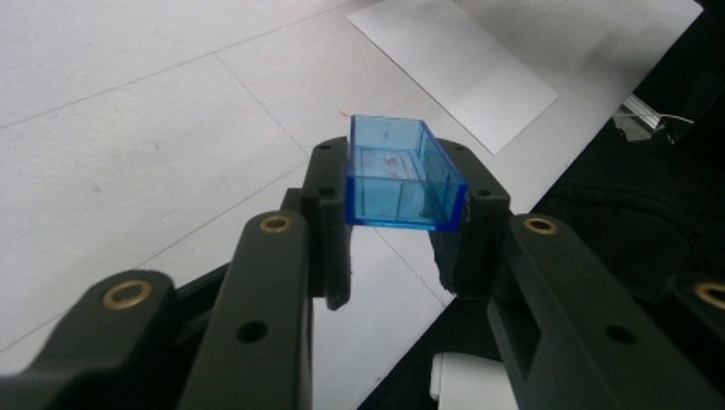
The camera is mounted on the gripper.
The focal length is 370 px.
[request] How far away does the spot at pixel 394,316 sit from the point where this was shot? Answer in a sentence.
[reply] From where the picture was taken, the spot at pixel 394,316 is about 18.3 cm away.
[request] Which is the more distant of the spot at pixel 267,183 and the spot at pixel 426,181? Answer in a sentence.
[reply] Between the spot at pixel 267,183 and the spot at pixel 426,181, the more distant from the lens is the spot at pixel 267,183.
[request] From the camera's point of view, is the spot at pixel 409,231 or the spot at pixel 113,265 farther away? Answer in a sentence.
[reply] Of the spot at pixel 113,265 and the spot at pixel 409,231, the more distant from the viewpoint is the spot at pixel 409,231.
[request] The spot at pixel 689,209 is further than the spot at pixel 255,48 by how much? Answer in a sentence.
[reply] Measured from the camera, the spot at pixel 689,209 sits behind the spot at pixel 255,48 by 5.7 cm.
